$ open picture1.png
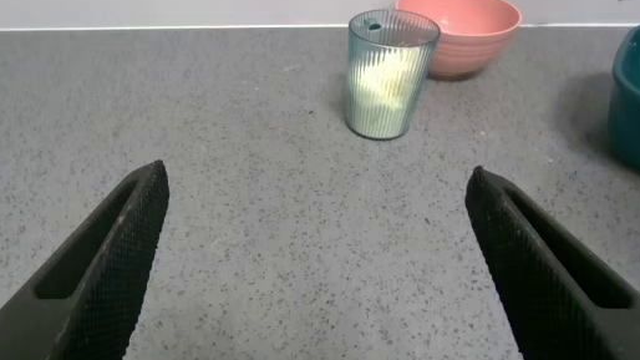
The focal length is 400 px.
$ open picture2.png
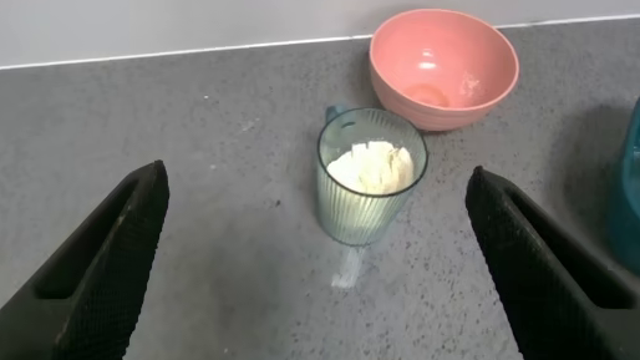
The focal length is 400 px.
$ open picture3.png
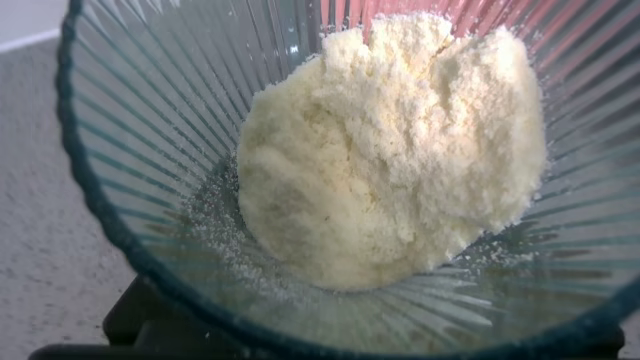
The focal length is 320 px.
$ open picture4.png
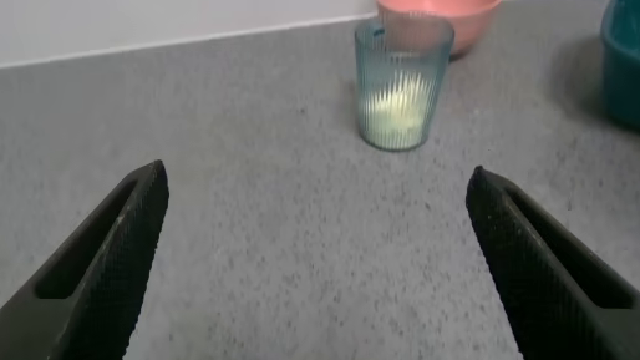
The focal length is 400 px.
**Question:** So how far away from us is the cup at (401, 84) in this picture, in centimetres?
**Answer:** 35.2

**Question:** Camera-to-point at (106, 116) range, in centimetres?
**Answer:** 49.0

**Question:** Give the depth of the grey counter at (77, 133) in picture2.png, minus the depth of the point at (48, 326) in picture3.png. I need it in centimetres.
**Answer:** 21.9

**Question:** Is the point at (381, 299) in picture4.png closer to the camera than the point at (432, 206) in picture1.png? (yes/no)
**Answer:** Yes

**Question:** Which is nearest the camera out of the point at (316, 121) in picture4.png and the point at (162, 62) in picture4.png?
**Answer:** point at (316, 121) in picture4.png

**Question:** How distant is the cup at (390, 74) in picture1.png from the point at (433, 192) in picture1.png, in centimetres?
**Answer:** 11.6

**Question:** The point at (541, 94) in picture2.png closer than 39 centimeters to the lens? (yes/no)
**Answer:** No

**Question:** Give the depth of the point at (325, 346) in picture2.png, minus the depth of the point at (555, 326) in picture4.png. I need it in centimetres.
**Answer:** 25.1

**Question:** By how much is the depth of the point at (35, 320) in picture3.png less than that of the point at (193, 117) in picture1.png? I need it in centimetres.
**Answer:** 23.5

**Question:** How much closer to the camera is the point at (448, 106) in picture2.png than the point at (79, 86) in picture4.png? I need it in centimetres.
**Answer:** 8.3

